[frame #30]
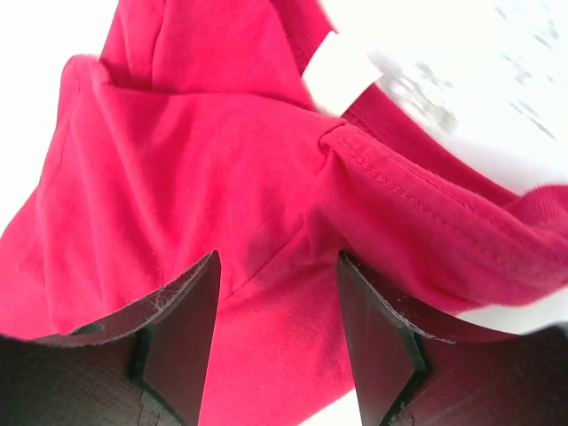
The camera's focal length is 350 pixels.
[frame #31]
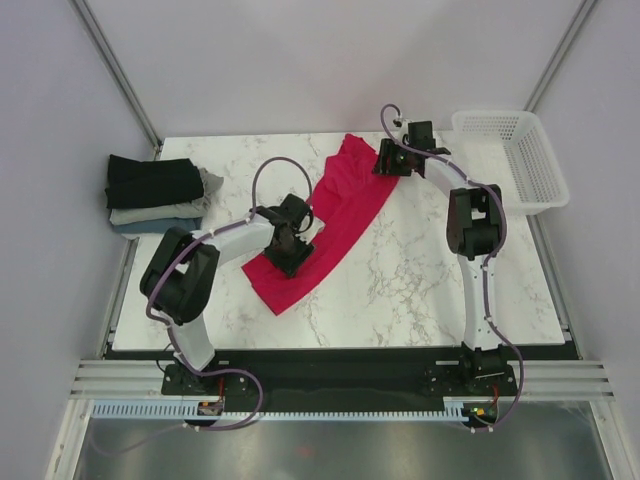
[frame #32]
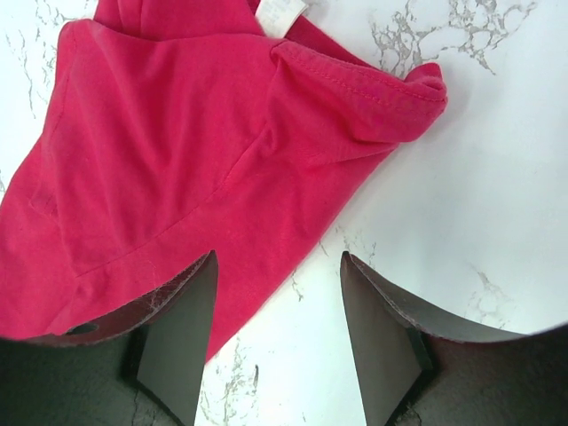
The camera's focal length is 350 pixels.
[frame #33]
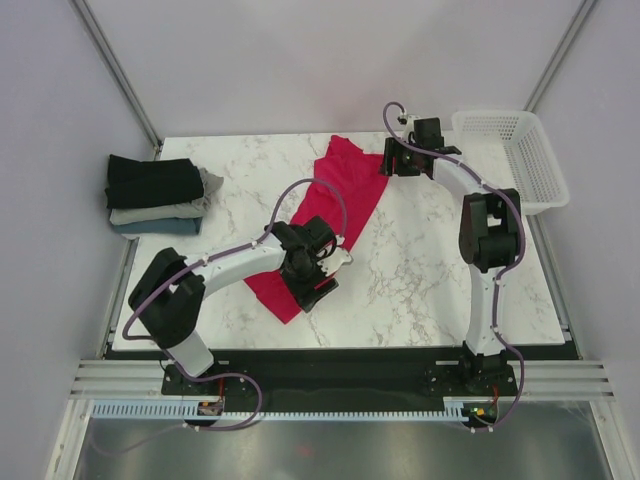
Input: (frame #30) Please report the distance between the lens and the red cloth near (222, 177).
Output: That's 17 cm.
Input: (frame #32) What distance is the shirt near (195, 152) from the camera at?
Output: Close to 22 cm.
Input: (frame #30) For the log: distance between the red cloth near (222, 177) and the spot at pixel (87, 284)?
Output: That's roughly 12 cm.
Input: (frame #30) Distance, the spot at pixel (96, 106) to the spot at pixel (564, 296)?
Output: Roughly 24 cm in a straight line.
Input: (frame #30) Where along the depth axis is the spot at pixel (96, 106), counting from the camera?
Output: Roughly 19 cm from the viewpoint.
